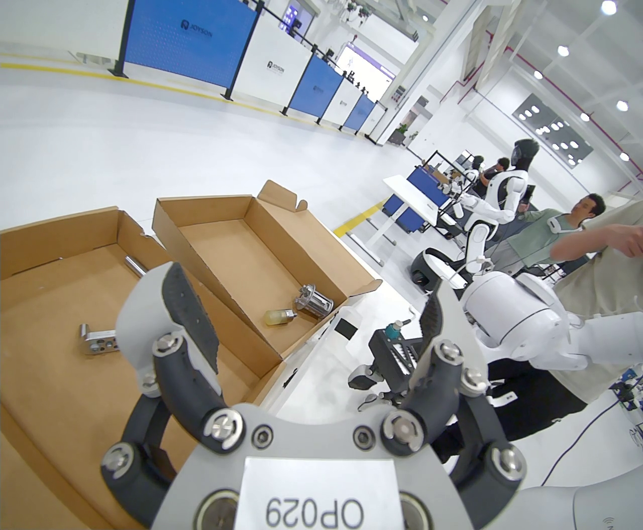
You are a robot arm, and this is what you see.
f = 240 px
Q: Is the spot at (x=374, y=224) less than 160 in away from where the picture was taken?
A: Yes.
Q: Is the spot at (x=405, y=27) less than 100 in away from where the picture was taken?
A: No.
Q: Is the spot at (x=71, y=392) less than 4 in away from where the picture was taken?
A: No.
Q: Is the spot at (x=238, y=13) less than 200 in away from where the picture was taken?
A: Yes.
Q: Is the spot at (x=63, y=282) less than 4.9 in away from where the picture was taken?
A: No.
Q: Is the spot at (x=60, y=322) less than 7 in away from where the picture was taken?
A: No.
